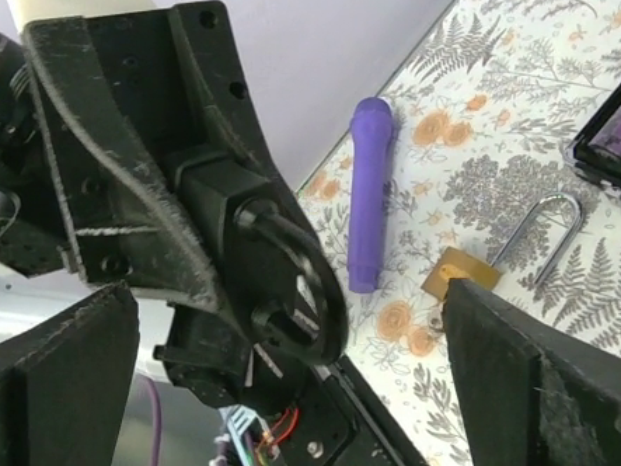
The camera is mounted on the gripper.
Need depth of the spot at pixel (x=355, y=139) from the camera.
About 672 mm.
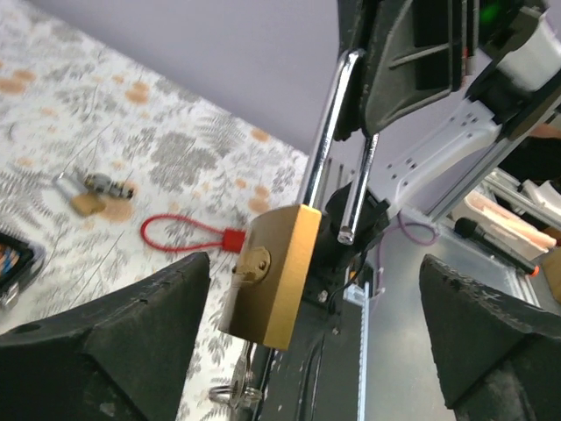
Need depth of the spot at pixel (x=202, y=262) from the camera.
About 144 mm.
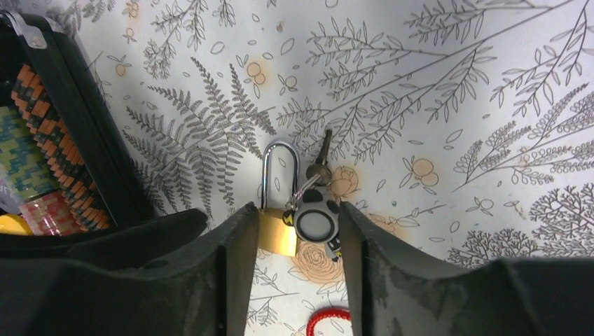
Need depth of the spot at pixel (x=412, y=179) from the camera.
About 164 mm.
